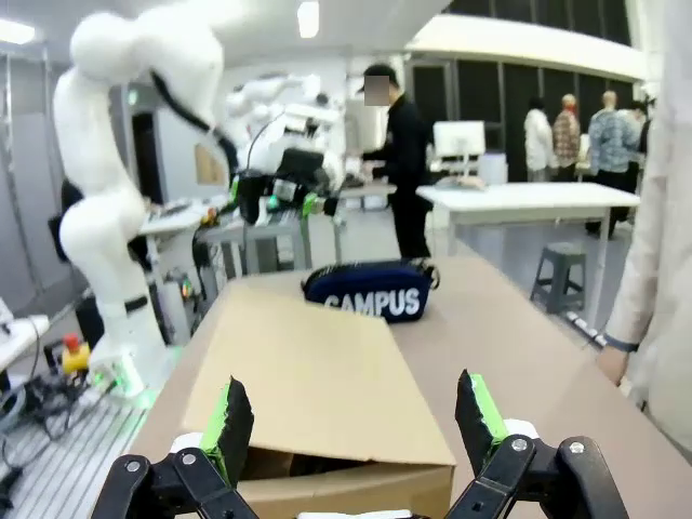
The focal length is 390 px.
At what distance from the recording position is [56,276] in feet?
9.825

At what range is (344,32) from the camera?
4.246 metres

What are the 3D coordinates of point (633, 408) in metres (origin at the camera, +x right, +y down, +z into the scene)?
(0.340, 0.165, 0.357)

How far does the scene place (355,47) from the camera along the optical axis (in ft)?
16.143

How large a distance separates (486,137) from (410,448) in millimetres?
6210

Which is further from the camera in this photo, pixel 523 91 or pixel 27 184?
pixel 523 91

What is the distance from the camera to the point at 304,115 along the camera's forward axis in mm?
554

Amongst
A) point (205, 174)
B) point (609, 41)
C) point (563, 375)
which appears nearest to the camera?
point (563, 375)

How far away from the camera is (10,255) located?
7.718 feet

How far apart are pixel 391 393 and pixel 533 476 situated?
23.5cm

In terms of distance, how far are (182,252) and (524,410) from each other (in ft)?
8.059

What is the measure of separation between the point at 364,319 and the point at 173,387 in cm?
28.9

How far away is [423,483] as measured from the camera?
231 millimetres

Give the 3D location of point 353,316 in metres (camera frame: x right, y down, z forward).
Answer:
(0.008, 0.057, 0.472)

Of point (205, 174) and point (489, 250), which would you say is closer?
point (205, 174)

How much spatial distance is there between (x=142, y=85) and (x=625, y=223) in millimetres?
6669

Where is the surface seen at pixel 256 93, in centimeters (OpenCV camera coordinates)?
(-46.7, -91.7, 188.4)

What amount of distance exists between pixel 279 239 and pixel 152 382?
5.938 ft

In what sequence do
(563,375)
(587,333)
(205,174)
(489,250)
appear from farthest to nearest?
(489,250) → (205,174) → (587,333) → (563,375)

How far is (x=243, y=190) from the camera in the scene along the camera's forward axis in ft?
1.771

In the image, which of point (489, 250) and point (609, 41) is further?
point (609, 41)

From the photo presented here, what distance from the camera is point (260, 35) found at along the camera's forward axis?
3982mm

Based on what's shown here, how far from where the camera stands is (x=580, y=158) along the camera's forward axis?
189.29 inches
